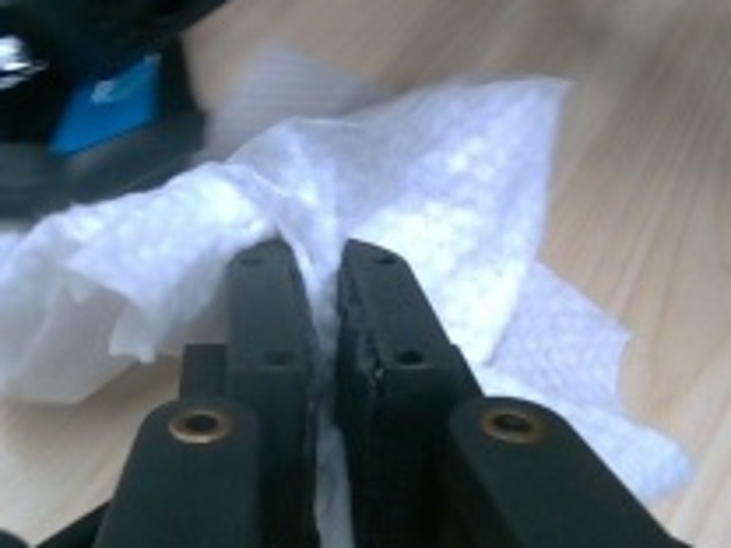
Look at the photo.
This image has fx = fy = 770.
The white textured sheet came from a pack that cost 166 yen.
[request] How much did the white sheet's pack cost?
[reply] 166 yen
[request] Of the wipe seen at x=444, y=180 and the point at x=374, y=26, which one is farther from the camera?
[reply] point at x=374, y=26
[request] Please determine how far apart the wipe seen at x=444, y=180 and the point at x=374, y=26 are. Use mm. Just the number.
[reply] 79
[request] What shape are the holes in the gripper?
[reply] The holes in the gripper are round.
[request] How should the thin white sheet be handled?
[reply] Grip gently to avoid tearing it.
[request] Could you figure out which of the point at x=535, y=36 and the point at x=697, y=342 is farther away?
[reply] point at x=535, y=36
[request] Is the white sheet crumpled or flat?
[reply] Crumpled
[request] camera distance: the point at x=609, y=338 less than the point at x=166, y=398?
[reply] no
